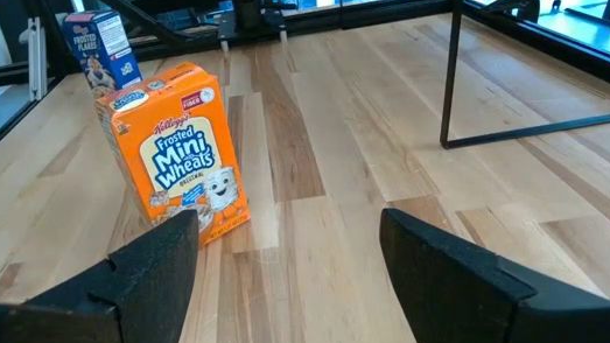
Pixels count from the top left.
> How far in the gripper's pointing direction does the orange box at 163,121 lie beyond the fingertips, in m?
0.133 metres from the fingertips.
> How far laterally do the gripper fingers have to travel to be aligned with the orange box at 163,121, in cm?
I'd say 7.0 centimetres to the left.
